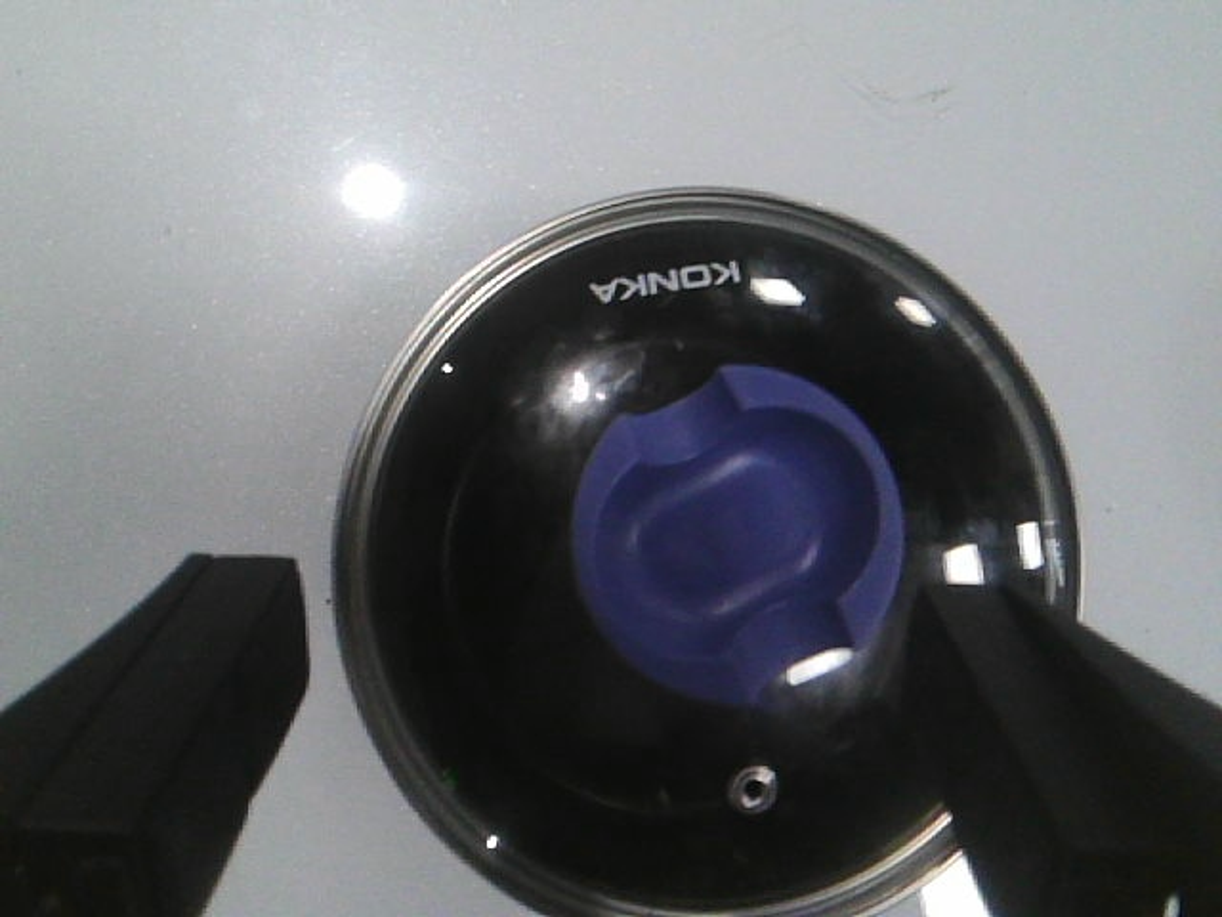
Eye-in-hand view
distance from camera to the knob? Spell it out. seventeen centimetres
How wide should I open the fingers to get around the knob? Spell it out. six centimetres
